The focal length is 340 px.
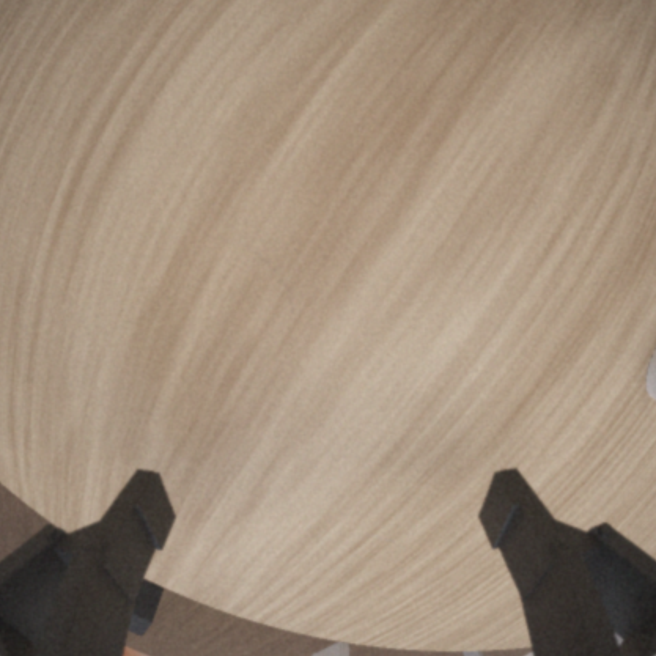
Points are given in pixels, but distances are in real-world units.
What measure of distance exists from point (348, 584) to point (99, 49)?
250 millimetres

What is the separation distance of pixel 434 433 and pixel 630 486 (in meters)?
0.153

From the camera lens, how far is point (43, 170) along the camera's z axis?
0.265ft

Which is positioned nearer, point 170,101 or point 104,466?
point 170,101

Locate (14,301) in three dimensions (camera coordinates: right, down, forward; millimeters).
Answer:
(-122, -13, 94)

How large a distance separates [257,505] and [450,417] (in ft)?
0.266

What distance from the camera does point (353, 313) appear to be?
98mm

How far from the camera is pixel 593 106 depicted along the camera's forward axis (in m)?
0.077

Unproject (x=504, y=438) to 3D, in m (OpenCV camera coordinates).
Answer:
(0.067, 0.041, 0.113)

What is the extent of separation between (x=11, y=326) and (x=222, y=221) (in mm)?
102

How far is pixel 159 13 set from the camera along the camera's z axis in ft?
0.222

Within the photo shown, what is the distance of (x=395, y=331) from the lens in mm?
100

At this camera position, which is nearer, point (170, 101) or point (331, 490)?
point (170, 101)

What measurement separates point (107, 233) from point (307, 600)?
19.4 cm

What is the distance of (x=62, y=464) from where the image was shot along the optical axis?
11.6 cm

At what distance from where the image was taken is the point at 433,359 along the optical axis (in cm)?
10.3

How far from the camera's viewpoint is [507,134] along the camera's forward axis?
3.24 inches

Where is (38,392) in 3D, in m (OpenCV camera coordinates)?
(-0.121, 0.025, 0.105)

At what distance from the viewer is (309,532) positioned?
12.5 cm

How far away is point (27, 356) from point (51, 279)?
38 mm
